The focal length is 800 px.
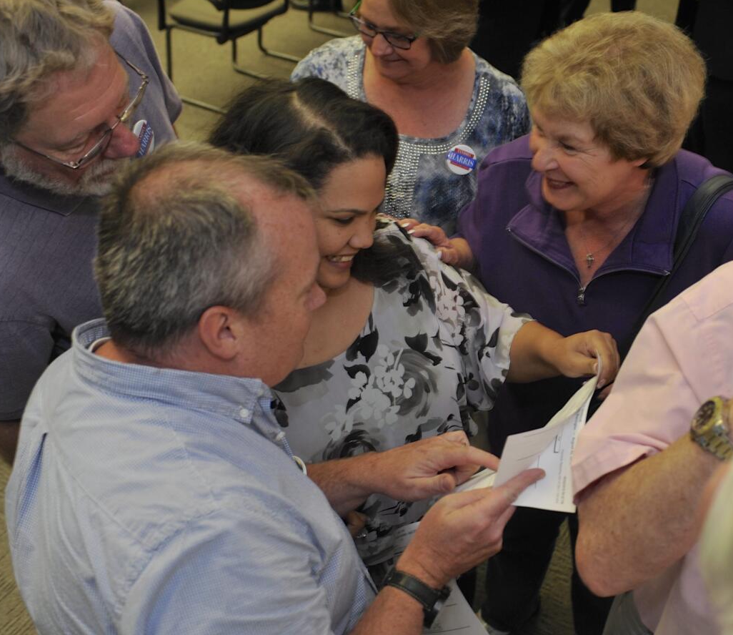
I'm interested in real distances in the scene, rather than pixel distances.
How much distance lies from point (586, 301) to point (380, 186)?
56 centimetres

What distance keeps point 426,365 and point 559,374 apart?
323 millimetres

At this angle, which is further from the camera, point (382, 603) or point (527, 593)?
point (527, 593)

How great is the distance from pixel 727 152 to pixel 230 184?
9.22ft

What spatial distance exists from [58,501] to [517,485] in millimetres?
680

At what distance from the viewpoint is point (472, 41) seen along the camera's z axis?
334cm

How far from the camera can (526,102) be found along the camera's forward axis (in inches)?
93.0

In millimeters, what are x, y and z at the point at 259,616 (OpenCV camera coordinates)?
(-129, 359, 959)

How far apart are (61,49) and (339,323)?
0.71 metres

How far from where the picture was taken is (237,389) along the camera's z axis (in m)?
1.09

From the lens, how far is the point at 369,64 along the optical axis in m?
2.42

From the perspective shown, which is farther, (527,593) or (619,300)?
(527,593)

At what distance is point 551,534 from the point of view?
2.14m

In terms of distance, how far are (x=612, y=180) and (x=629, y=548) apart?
34.3 inches

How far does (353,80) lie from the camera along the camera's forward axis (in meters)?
2.38

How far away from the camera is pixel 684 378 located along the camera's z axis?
3.62 ft

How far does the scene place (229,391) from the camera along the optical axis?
3.54ft

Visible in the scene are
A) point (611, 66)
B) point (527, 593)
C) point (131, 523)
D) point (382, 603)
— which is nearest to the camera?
point (131, 523)

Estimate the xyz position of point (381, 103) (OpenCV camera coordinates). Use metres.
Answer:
(0.04, -0.63, 2.36)

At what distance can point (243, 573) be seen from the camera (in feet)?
3.14

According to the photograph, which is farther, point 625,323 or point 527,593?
point 527,593

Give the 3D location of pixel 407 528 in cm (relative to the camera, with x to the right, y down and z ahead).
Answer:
(8, 42, 159)

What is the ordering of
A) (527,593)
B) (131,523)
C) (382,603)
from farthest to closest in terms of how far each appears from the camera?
(527,593), (382,603), (131,523)
